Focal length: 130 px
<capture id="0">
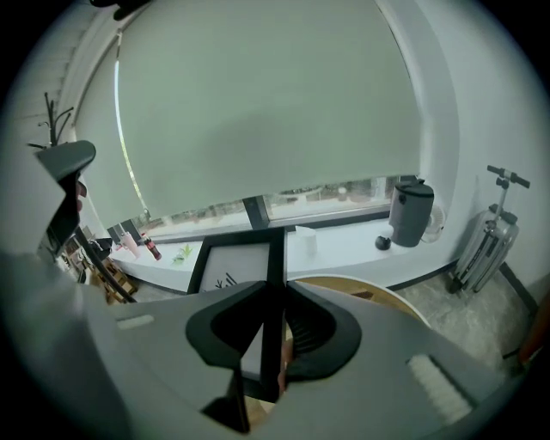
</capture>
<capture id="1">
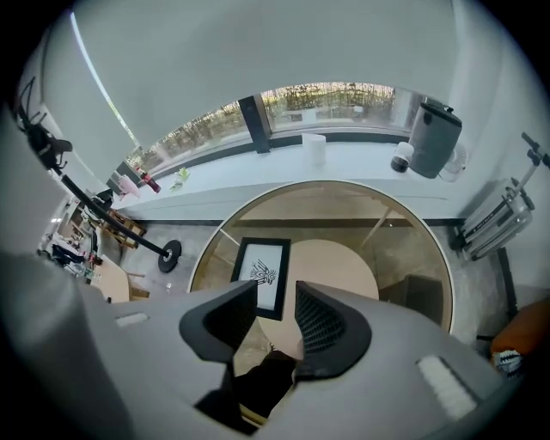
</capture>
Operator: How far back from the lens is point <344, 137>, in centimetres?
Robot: 57.1
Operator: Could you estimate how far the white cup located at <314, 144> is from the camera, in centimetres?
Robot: 44.9
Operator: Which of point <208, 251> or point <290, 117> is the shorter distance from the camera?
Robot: point <208, 251>
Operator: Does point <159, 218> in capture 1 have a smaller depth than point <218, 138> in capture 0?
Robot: No
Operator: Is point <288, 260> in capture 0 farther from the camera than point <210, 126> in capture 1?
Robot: No
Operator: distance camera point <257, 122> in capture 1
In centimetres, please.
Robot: 55.0
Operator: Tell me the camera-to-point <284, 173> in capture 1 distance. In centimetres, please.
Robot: 53.5
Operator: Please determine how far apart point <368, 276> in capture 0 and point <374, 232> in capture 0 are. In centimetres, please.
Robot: 26.0
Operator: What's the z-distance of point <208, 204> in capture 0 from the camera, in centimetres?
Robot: 65.1
